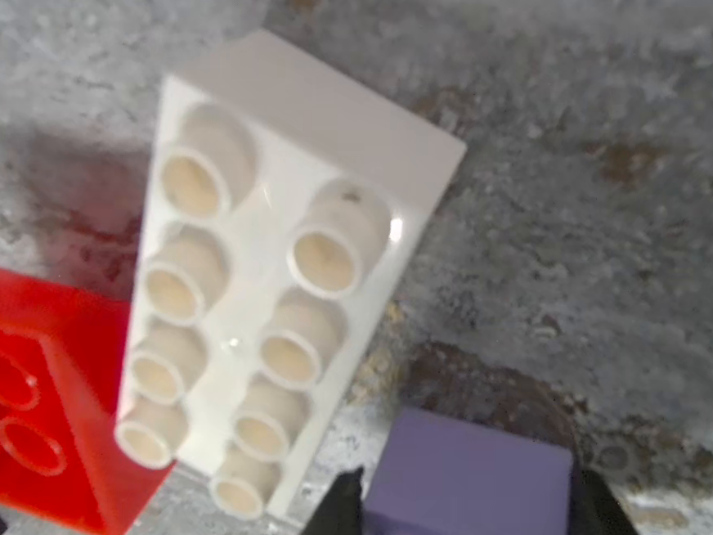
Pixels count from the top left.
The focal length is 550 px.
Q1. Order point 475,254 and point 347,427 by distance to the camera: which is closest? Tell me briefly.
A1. Point 475,254, by the look of it.

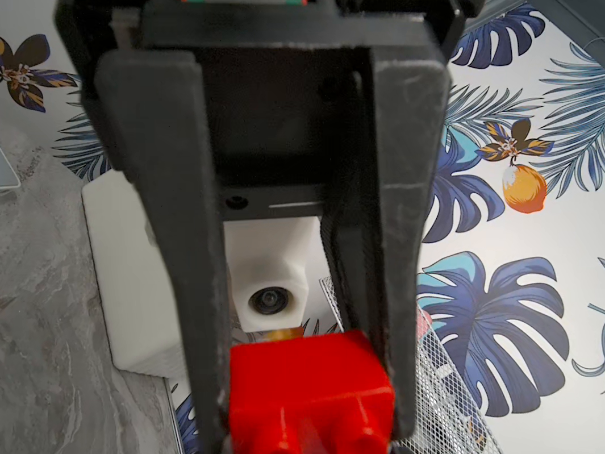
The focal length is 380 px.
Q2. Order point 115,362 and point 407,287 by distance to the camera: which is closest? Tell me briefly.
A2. Point 407,287, by the look of it.

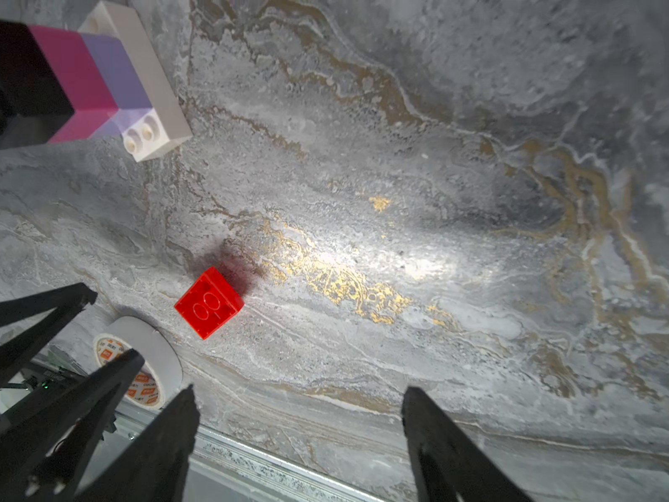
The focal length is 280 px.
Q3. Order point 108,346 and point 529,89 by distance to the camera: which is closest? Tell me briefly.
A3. Point 529,89, by the look of it.

